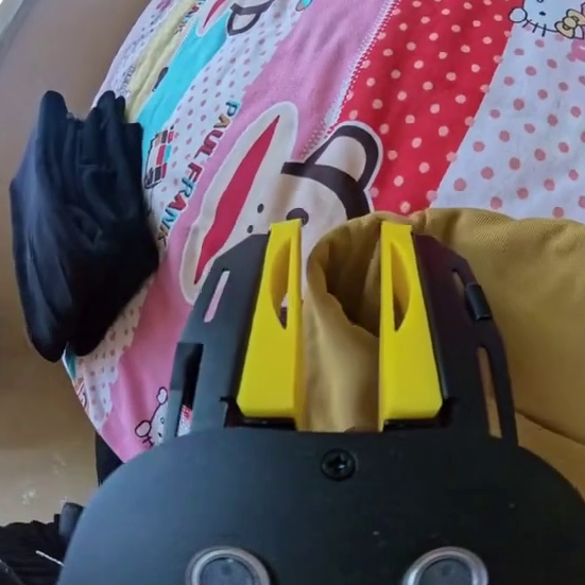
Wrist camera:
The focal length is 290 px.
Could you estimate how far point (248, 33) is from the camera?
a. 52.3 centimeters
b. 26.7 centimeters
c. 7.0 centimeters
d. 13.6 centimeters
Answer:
b
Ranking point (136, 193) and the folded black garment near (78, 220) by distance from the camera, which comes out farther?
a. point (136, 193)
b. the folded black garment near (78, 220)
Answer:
a
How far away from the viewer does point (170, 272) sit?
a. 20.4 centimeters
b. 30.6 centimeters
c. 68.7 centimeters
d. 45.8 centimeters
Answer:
b
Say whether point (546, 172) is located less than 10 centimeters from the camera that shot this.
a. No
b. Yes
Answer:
a
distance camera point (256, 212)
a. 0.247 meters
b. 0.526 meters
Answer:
a
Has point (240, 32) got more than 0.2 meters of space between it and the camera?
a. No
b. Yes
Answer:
b
